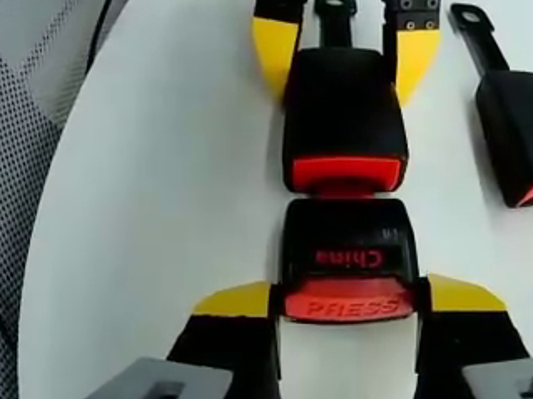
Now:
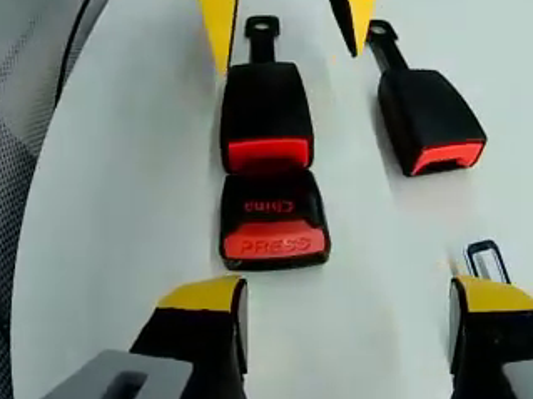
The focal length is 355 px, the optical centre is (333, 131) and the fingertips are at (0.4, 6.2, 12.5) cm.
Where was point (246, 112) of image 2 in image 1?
[317, 115]
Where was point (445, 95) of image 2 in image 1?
out of view
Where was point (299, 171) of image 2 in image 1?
[387, 200]
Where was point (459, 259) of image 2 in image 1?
out of view
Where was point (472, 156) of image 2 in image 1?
out of view
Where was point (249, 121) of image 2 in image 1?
[321, 125]
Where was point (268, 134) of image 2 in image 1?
[346, 147]
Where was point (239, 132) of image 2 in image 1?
[307, 141]
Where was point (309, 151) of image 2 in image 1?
[400, 173]
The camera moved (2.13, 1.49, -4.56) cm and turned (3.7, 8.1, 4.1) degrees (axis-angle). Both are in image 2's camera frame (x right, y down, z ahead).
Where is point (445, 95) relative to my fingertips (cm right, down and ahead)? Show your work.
In image 1: out of view, so can't triangulate
Depth ≈ 21.8 cm
Right of the camera ≈ 7.2 cm
Down from the camera ≈ -2.3 cm
Offset = (right, down, depth) - fingertips = (7.2, -2.3, 21.8) - (0.4, 6.2, 12.5) = (6.8, -8.5, 9.3) cm
Between the fingers? no
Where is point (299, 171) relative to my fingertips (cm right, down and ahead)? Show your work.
In image 1: (387, 200)
Lens distortion: small
Corrected for the turn = (387, 200) rotated by (-3.7, -8.1, -4.1) degrees = (342, 221)
Shift in y = 221 - 171 = 50 px
Pixels from centre = 221 - 131 = 90 px
Depth = (focal length × move down - pixels from centre × move ahead) / shift = (355 × 1.49 - 90 × (-4.56)) / 50 = (528.95 - (-410.4)) / 50 = 939.35 / 50 = 18.8 cm
Right of the camera = (x - centre x) × depth / focal length = (299 - 333) × 18.8 / 355 = -1.8 cm
Down from the camera = (y - centre y) × depth / focal length = (171 - 131) × 18.8 / 355 = 2.1 cm
Offset = (right, down, depth) - fingertips = (-1.8, 2.1, 18.8) - (0.4, 6.2, 12.5) = (-2.2, -4.1, 6.3) cm
Between the fingers? no
